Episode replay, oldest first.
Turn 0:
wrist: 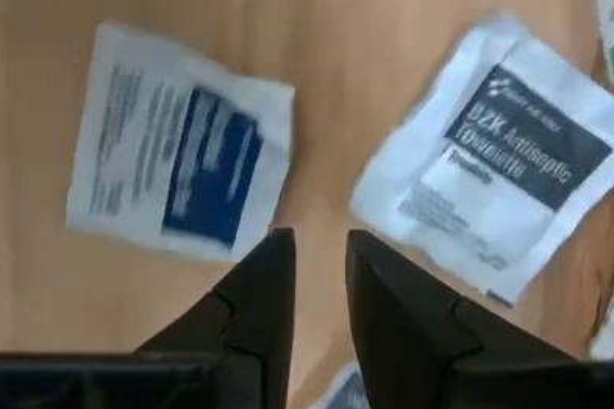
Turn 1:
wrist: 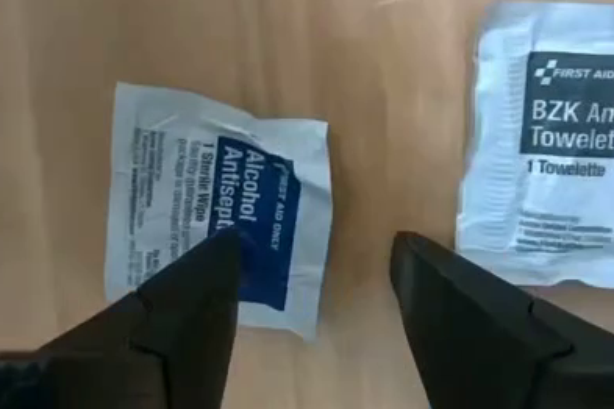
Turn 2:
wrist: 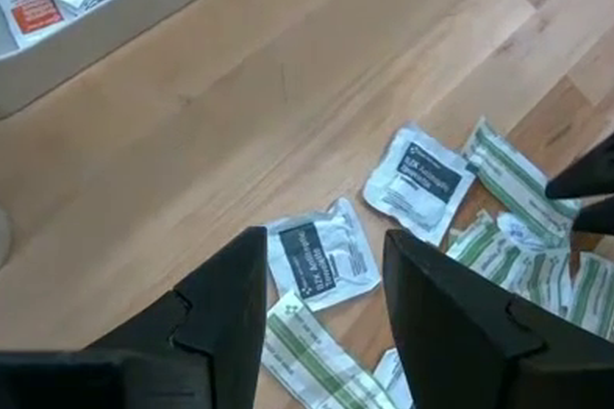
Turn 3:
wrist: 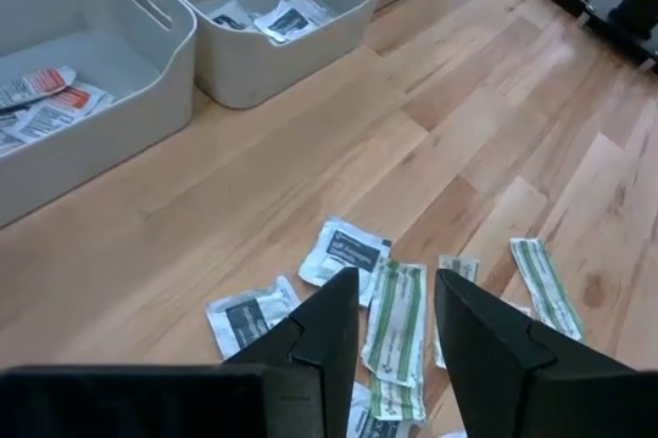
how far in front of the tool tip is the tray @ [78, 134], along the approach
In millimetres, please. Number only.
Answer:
130
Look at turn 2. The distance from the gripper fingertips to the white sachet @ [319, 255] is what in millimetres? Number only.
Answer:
155
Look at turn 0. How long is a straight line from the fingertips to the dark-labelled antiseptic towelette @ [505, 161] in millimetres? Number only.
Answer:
49
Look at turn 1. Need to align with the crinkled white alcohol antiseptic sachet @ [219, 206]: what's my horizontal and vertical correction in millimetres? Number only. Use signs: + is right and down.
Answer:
[-23, -13]
